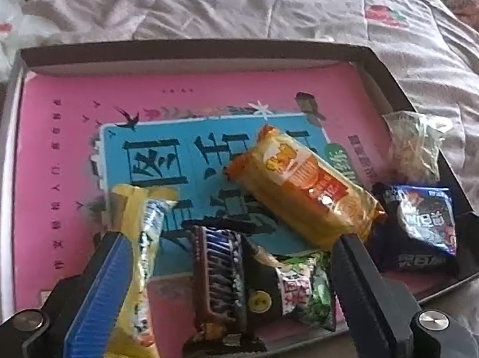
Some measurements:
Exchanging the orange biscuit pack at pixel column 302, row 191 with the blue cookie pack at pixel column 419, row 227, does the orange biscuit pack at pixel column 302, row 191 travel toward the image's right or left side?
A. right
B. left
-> A. right
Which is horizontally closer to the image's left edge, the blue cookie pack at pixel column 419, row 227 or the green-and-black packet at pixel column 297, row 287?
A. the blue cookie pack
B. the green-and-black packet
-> B. the green-and-black packet
